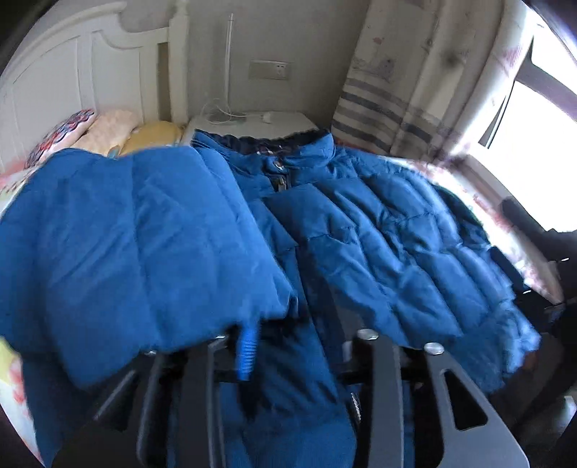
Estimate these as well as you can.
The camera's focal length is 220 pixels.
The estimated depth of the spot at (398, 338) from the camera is 0.12 meters.
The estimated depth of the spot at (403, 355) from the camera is 0.07 meters.
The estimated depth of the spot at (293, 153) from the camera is 0.25 meters.
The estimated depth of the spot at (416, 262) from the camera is 0.17 meters.
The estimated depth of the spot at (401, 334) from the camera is 0.13 meters.
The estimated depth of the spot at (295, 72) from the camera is 0.77 meters.
